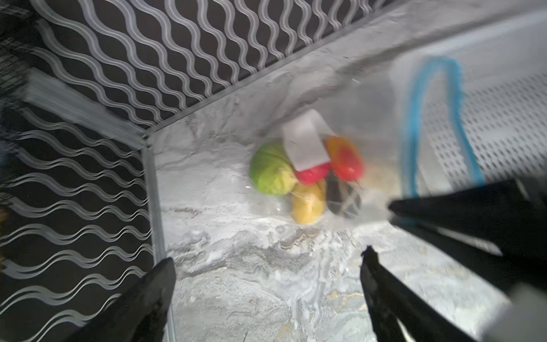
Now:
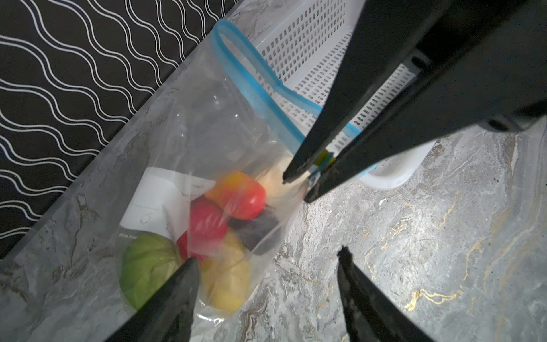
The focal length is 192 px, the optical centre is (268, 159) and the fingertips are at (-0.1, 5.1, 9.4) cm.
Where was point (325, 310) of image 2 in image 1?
[354, 270]
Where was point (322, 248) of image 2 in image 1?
[376, 235]
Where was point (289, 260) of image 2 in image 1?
[347, 224]
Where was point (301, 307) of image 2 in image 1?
[338, 255]
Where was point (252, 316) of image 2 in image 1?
[304, 235]
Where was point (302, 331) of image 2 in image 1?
[331, 267]
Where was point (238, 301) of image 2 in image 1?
[303, 220]
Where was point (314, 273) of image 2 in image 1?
[360, 244]
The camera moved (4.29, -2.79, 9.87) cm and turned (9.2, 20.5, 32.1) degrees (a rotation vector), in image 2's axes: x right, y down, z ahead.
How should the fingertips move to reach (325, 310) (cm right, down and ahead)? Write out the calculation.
In image 1: (354, 270)
Lens distortion: small
With the camera's turn undone = (354, 270) rotated by (-9.2, -20.5, -32.1) degrees = (337, 251)
Parallax in y = 251 - 310 = -59 px
Pixels from centre = 251 - 159 = 92 px
Depth = (focal length * move down - pixels from centre * move ahead) / parallax = (192 * (-2.79) - 92 * 9.87) / (-59) = (-535.68 - 908.04) / (-59) = -1443.72 / (-59) = 24.5 cm
Right of the camera ~ 7.3 cm
Down from the camera ~ 18.1 cm
Offset = (right, down, depth) - fingertips = (7.3, 18.1, 24.5) - (-0.1, 5.1, 9.4) = (7.4, 13.0, 15.1) cm
Is that point where the fingertips would close? no
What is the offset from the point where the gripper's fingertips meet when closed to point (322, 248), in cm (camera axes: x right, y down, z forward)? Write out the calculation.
In image 1: (376, 235)
Lens distortion: small
With the camera's turn undone = (376, 235) rotated by (-9.2, -20.5, -32.1) degrees = (332, 211)
Parallax in y = 211 - 248 = -37 px
Pixels from centre = 211 - 159 = 52 px
Depth = (focal length * move down - pixels from centre * move ahead) / parallax = (192 * (-2.79) - 52 * 9.87) / (-37) = (-535.68 - 513.24) / (-37) = -1048.92 / (-37) = 28.3 cm
Right of the camera ~ 7.9 cm
Down from the camera ~ 12.4 cm
Offset = (right, down, depth) - fingertips = (7.9, 12.4, 28.3) - (-0.1, 5.1, 9.4) = (8.0, 7.3, 18.9) cm
Is that point where the fingertips would close? no
